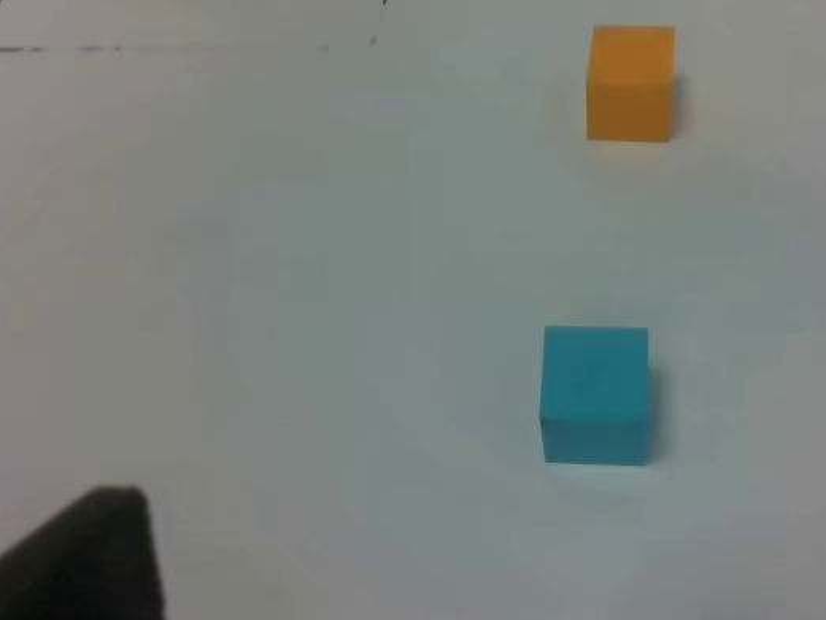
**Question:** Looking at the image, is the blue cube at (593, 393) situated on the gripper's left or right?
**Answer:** Right

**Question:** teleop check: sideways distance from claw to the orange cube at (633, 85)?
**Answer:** 7.8 cm to the right

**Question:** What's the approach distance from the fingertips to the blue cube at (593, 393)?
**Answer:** 21.3 cm

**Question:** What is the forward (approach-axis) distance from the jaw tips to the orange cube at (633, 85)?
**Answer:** 35.6 cm

